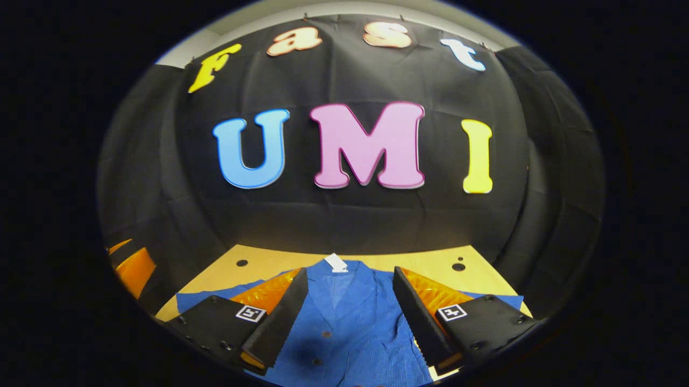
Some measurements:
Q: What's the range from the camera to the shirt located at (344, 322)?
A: around 32.0 cm
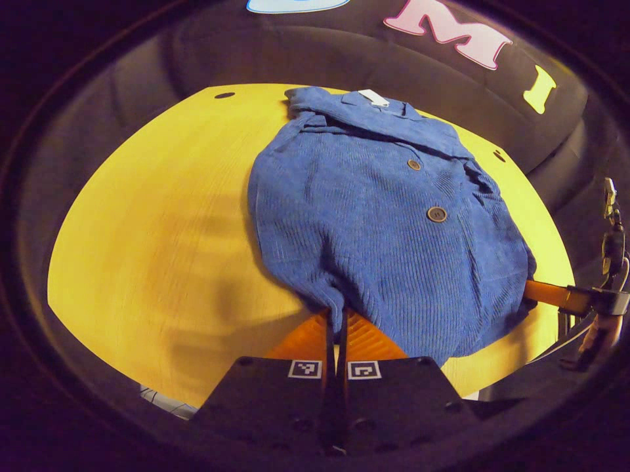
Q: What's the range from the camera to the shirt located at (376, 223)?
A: around 19.7 cm
